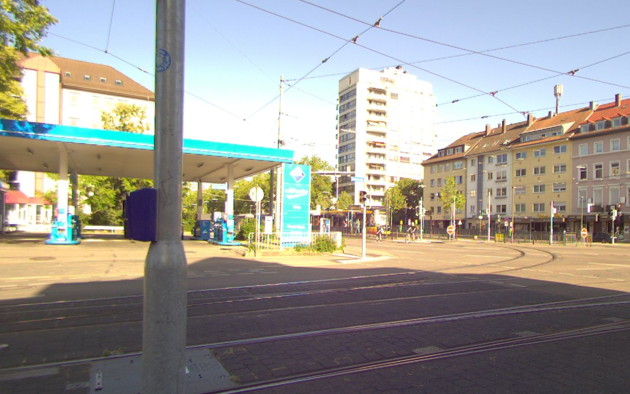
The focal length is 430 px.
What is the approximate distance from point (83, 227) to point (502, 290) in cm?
4556

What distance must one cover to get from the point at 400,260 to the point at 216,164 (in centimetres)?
1627

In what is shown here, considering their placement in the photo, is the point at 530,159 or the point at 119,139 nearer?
the point at 119,139

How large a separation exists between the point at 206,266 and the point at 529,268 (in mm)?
10288

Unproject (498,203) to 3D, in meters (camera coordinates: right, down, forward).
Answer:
(31.48, 1.05, 72.00)

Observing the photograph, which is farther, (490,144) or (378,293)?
(490,144)

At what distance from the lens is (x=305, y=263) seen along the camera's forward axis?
1521 cm

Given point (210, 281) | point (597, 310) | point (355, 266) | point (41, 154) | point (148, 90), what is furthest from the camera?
point (41, 154)

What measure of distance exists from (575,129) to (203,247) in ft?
196

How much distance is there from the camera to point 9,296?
794 cm

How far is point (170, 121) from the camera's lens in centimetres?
189

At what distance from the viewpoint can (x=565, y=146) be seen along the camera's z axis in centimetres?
6130

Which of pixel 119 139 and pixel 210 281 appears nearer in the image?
pixel 210 281

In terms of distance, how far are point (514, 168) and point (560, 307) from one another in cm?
6949

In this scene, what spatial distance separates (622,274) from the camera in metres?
11.4

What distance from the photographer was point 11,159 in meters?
28.9

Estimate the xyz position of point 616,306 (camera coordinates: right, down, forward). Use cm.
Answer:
(510, 178, 683)

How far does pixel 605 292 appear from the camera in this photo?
8.27 m

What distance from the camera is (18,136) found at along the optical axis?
2067 centimetres

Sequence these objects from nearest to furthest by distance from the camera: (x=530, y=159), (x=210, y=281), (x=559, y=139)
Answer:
(x=210, y=281)
(x=559, y=139)
(x=530, y=159)

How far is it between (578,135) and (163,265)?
207ft

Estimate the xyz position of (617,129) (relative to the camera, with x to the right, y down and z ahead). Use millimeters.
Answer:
(40113, -8577, 54683)

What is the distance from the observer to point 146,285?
369 inches
